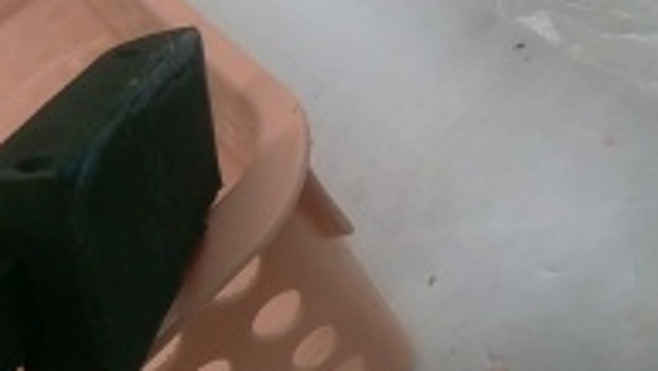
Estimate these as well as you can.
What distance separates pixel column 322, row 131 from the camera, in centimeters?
approximately 21.9 centimeters
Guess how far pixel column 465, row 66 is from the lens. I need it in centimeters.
approximately 21.1 centimeters
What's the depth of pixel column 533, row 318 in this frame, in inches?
approximately 6.4 inches
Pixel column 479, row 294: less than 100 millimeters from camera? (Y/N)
N
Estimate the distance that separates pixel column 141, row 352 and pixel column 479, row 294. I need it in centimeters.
approximately 10.2 centimeters
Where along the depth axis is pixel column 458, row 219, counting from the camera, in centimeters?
approximately 18.4 centimeters
